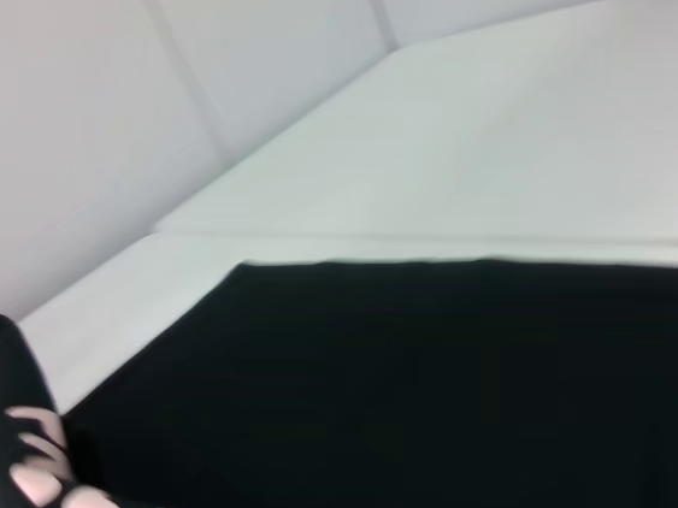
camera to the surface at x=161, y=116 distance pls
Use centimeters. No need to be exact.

101 cm

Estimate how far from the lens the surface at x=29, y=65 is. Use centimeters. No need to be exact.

89 cm

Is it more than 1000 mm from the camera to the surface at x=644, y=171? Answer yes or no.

no

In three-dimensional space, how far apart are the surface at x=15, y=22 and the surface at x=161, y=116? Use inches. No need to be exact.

8 in

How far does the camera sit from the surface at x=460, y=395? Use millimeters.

429 mm

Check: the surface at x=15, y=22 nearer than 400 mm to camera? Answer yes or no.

no

